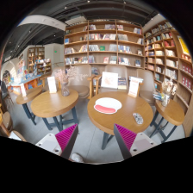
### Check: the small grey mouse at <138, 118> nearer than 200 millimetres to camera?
No.

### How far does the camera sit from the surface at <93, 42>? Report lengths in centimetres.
It's roughly 204.8 centimetres from the lens.

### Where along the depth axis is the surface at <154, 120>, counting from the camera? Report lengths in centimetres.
Its depth is about 89.3 centimetres.

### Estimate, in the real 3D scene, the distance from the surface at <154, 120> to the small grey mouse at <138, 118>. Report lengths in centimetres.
About 81.0 centimetres apart.

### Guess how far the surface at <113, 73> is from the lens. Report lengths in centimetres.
I'd say 134.9 centimetres.

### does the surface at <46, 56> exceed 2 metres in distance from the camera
Yes.

